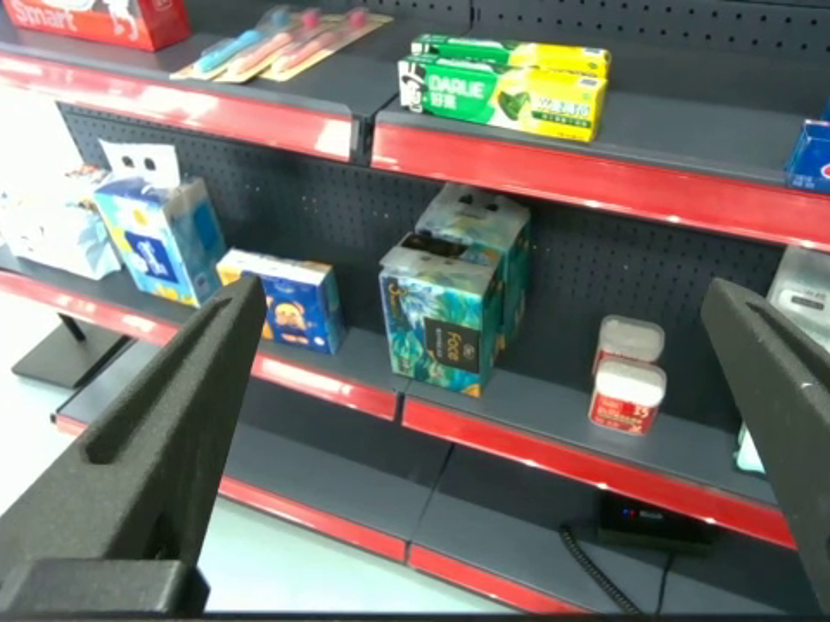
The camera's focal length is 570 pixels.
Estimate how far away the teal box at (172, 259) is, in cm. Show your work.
Actual size ~ 18.2 cm
Edges: (146, 181), (187, 302)
Apparent size = sqrt((187 - 146)**2 + (302 - 181)**2) = 128 px
Depth = focal length * actual size / apparent size = 570 * 18.2 / 128 = 81.0 cm
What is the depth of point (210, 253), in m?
0.849
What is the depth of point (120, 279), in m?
0.908
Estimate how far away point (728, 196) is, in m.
0.434
